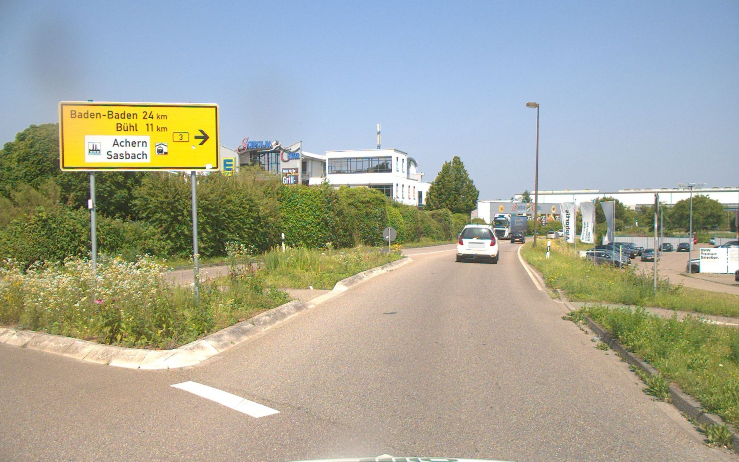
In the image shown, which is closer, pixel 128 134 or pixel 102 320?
pixel 102 320

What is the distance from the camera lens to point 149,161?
10.6 metres

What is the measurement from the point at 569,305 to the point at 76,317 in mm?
8830

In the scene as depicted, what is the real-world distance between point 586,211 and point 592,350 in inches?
2051

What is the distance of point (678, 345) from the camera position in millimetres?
7124

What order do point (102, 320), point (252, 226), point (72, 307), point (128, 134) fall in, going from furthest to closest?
1. point (252, 226)
2. point (128, 134)
3. point (72, 307)
4. point (102, 320)

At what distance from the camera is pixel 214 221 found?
85.5ft

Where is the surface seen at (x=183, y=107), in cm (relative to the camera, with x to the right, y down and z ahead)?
(-392, -232, 1267)

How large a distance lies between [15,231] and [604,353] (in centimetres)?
1960

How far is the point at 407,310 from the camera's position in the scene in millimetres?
11152

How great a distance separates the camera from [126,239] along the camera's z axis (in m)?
22.5

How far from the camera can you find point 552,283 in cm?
1657

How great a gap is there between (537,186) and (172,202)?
2050cm

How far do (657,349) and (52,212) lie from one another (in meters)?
19.7

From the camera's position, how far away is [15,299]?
32.5 feet

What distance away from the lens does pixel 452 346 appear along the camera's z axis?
7.99m

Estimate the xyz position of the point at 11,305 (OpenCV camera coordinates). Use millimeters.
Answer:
(-5877, 1195, 10027)

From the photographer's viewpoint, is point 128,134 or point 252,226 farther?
point 252,226

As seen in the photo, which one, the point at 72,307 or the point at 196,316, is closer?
the point at 196,316

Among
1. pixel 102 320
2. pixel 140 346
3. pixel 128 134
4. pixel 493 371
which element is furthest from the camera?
pixel 128 134

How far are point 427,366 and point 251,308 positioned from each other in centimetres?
387

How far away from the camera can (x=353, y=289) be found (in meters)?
14.4

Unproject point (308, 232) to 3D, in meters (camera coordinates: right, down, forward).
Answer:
(-3.60, 0.25, 33.42)
